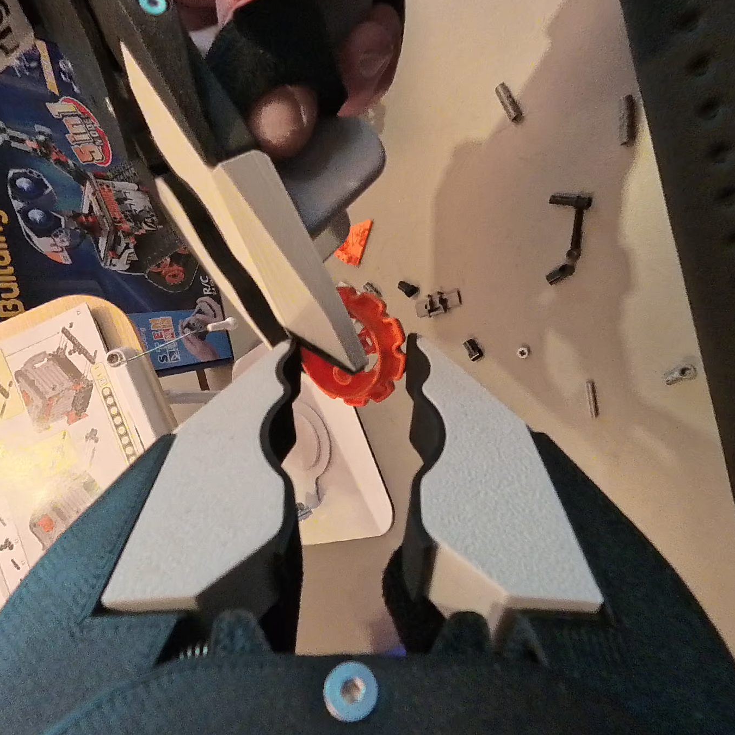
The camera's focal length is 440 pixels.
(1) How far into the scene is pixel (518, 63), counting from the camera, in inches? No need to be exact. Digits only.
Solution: 11
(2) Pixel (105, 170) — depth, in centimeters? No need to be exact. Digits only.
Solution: 43
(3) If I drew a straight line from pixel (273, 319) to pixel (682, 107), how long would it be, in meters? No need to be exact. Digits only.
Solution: 0.23
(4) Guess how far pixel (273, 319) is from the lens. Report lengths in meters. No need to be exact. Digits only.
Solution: 0.15
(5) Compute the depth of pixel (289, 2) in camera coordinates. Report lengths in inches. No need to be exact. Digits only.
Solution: 5
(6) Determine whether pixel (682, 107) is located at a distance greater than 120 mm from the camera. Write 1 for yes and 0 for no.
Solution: 1
